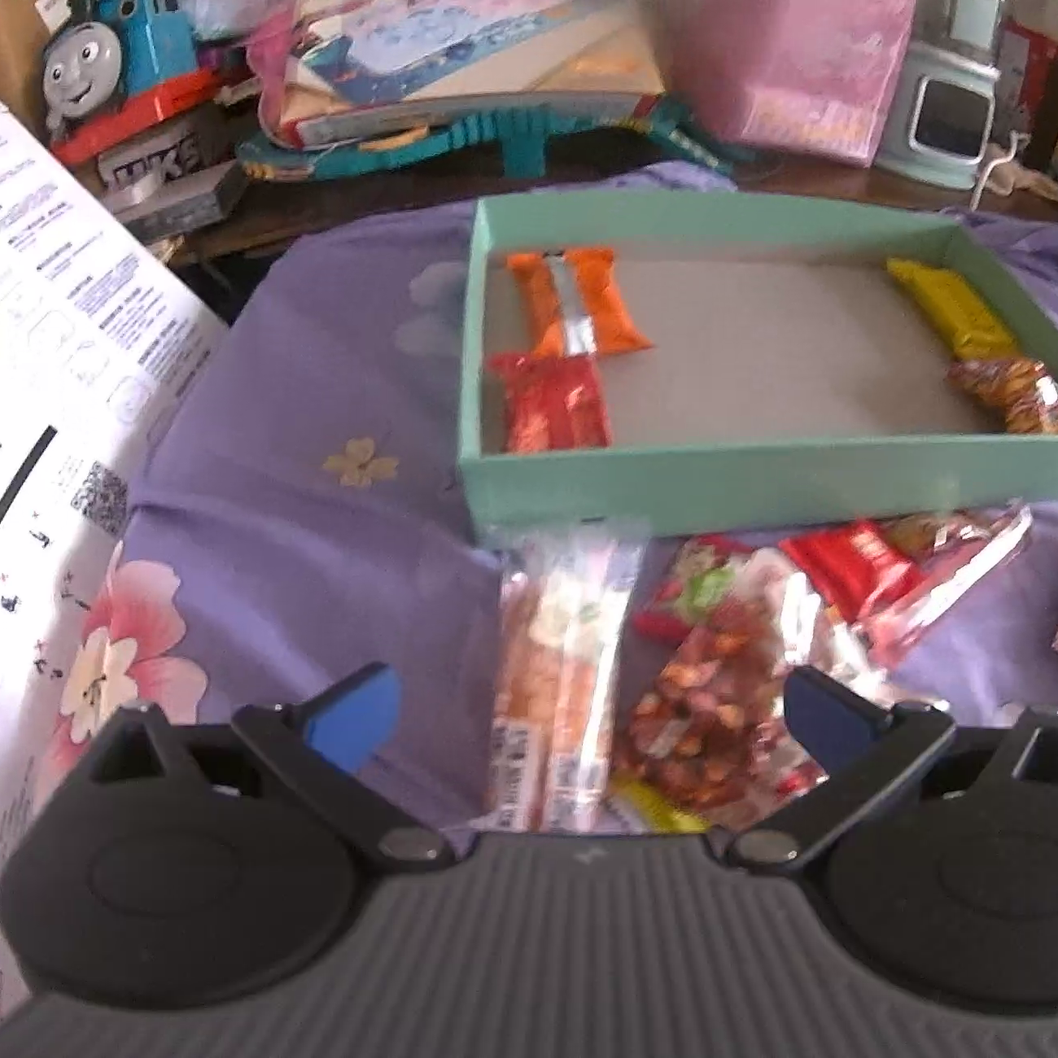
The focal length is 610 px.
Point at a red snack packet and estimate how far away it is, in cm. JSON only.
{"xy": [552, 398], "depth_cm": 29.1}
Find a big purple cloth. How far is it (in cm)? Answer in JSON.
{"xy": [308, 578], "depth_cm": 24.3}
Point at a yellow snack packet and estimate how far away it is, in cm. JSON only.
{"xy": [959, 313], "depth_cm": 35.1}
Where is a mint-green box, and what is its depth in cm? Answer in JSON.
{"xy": [719, 483], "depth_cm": 23.7}
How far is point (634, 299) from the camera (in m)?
0.37
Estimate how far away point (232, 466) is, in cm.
28.4
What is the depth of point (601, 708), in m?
0.20
